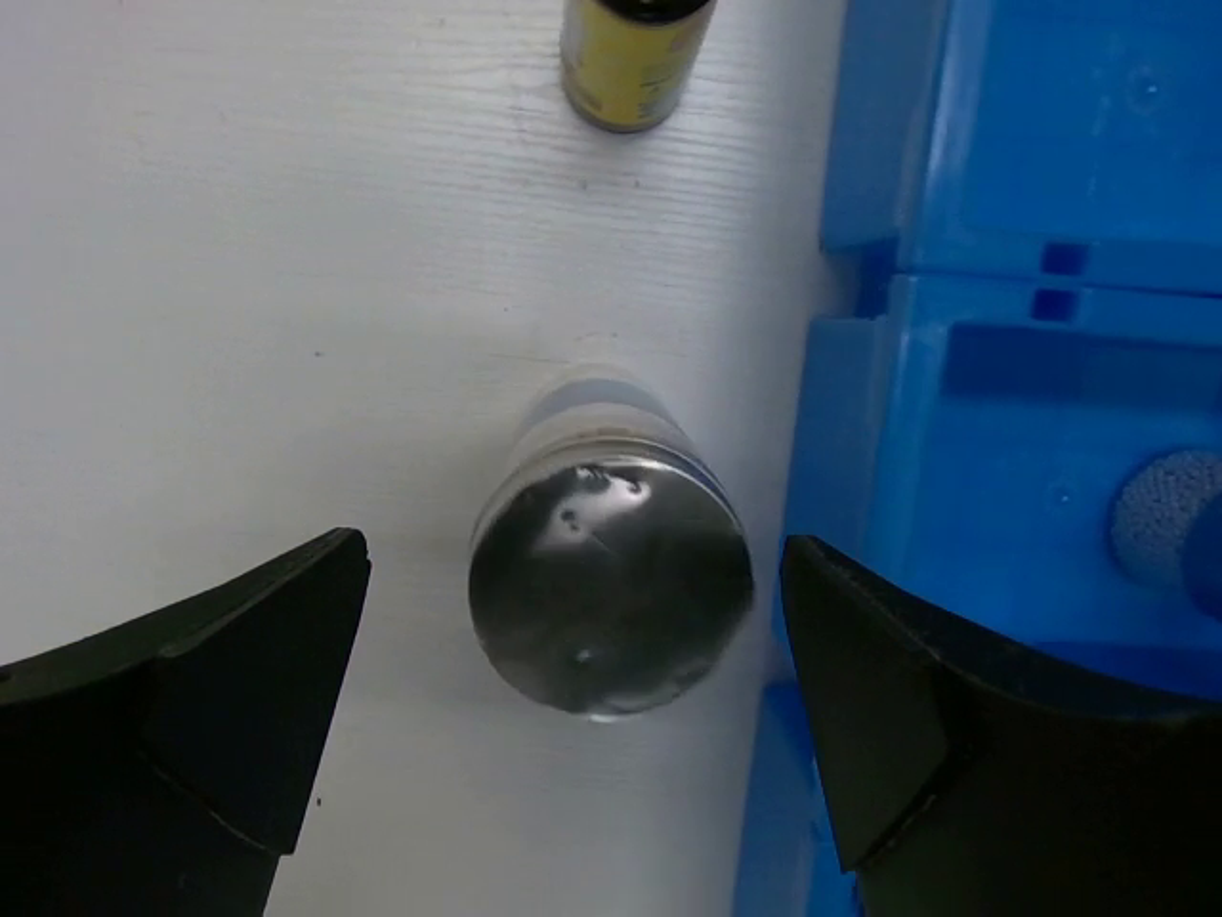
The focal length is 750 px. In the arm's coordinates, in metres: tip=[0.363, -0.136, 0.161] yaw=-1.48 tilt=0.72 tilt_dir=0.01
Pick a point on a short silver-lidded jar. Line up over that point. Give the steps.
Short silver-lidded jar: at (613, 587)
Where the gripper would land: (569, 550)
Offset right in the picture ≈ 0.008 m
Offset up in the picture ≈ -0.006 m
Picture right, in the arm's axes = (cos(yaw), sin(yaw)) = (cos(-1.48), sin(-1.48)) = (0.091, -0.996)
Picture up, in the arm's axes = (-sin(yaw), cos(yaw)) = (0.996, 0.091)
Move = offset right * picture right + offset up * picture up = 0.008 * (0.091, -0.996) + (-0.006) * (0.996, 0.091) = (-0.005, -0.009) m
Goal = tip + move = (0.363, -0.136) + (-0.005, -0.009) = (0.358, -0.145) m
Length of the move = sqrt((-0.005)^2 + (-0.009)^2) = 0.010 m
Already lined up (within 0.02 m)? 0.010 < 0.02, so yes
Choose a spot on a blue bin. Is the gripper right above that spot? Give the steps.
Blue bin: at (1020, 138)
Where the gripper would land: (569, 550)
Offset right in the picture ≈ 0.167 m
Offset up in the picture ≈ 0.113 m
Picture right, in the arm's axes = (cos(yaw), sin(yaw)) = (cos(-1.48), sin(-1.48)) = (0.091, -0.996)
Picture up, in the arm's axes = (-sin(yaw), cos(yaw)) = (0.996, 0.091)
Move = offset right * picture right + offset up * picture up = 0.167 * (0.091, -0.996) + 0.113 * (0.996, 0.091) = (0.128, -0.156) m
Goal = tip + move = (0.363, -0.136) + (0.128, -0.156) = (0.491, -0.292) m
Length of the move = sqrt(0.128^2 + (-0.156)^2) = 0.202 m
Lined up (within 0.02 m)? 0.202 >= 0.02, so no
